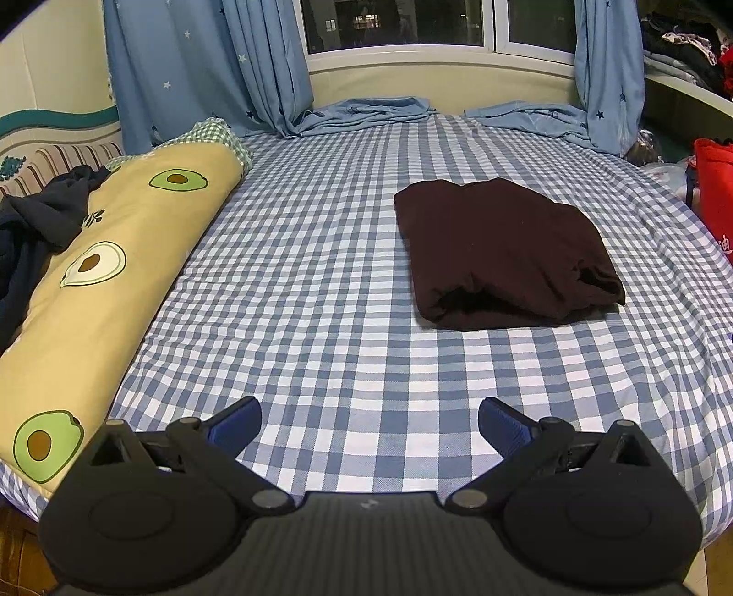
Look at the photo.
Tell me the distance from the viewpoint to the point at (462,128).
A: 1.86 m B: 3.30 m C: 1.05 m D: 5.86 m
C
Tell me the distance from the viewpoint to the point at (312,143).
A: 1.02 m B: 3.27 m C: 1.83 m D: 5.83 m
A
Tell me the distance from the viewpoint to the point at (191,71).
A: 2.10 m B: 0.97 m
B
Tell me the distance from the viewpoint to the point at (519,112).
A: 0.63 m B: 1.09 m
B
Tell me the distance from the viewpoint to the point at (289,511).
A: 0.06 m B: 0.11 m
A
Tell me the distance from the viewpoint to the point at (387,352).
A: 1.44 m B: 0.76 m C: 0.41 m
C
